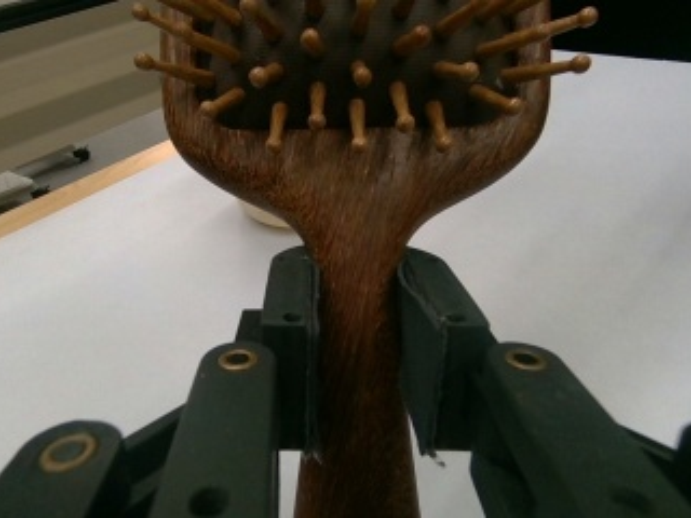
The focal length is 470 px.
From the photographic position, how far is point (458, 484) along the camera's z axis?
181 mm

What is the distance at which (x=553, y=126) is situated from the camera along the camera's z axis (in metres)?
0.404

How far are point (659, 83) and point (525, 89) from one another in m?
0.462

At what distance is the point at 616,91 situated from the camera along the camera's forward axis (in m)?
0.442

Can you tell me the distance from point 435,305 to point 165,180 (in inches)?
15.18

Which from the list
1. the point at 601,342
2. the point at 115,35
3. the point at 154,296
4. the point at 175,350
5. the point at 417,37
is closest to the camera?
the point at 417,37

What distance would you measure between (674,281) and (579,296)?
49 millimetres

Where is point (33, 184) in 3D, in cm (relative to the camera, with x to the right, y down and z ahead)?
(-116.4, -27.8, 164.9)

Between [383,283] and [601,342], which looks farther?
[601,342]

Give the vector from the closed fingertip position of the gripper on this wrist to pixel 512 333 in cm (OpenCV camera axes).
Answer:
(8.1, 2.9, 12.2)

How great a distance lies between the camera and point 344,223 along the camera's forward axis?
8.4 centimetres

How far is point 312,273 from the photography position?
0.281ft

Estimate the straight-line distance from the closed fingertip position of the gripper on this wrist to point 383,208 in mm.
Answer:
35

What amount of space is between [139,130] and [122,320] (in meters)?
1.893

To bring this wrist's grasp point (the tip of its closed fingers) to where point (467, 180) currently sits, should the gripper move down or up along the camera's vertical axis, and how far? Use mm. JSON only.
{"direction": "up", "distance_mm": 21}

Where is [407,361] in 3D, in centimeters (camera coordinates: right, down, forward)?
(1.1, 1.8, 8.3)

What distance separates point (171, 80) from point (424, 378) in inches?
2.65

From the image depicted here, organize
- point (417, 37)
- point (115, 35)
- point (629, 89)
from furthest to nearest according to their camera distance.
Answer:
point (115, 35) > point (629, 89) > point (417, 37)

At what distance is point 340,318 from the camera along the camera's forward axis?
85 mm

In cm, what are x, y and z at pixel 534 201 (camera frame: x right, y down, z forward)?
(12.5, -3.8, 32.3)

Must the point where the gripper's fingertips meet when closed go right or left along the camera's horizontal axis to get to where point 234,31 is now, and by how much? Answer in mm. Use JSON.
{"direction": "left", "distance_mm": 19}

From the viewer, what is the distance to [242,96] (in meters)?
0.080

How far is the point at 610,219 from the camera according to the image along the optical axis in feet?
0.983

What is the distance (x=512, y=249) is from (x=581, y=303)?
52 millimetres

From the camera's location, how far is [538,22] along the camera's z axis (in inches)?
3.45

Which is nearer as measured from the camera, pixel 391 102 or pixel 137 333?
pixel 391 102

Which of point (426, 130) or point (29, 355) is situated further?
point (29, 355)
